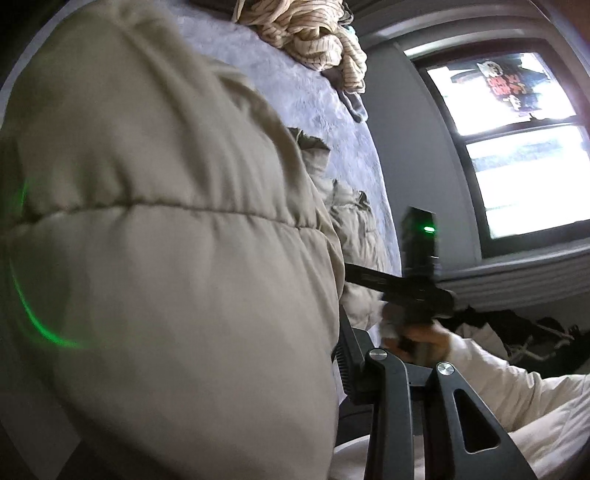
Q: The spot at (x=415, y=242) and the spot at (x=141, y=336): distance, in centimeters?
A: 25.3 cm
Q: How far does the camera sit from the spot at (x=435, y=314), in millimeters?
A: 219 mm
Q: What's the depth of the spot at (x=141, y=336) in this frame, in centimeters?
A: 4.1 cm
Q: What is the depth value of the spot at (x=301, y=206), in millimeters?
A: 94 mm
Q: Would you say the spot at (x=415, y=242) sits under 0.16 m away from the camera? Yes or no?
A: no
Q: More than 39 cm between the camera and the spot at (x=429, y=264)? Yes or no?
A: no
